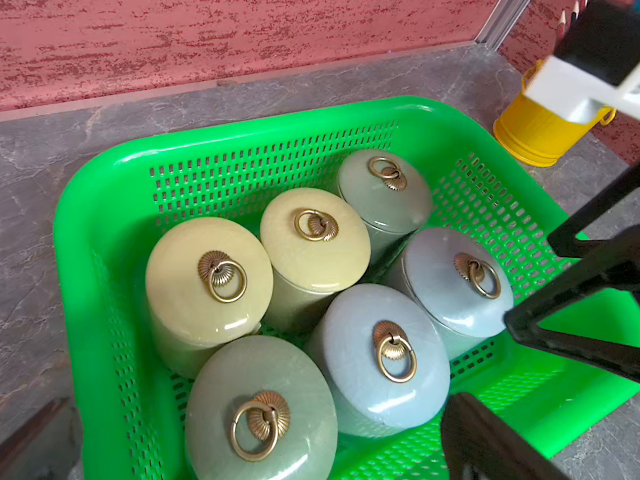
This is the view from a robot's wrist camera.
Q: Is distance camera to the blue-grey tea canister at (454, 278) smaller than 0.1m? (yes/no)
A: No.
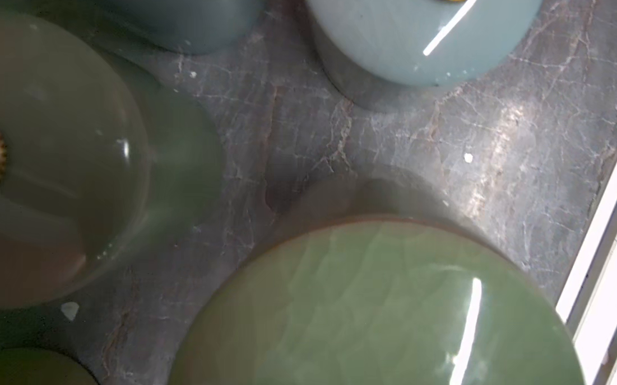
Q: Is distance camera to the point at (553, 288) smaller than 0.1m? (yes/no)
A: No.
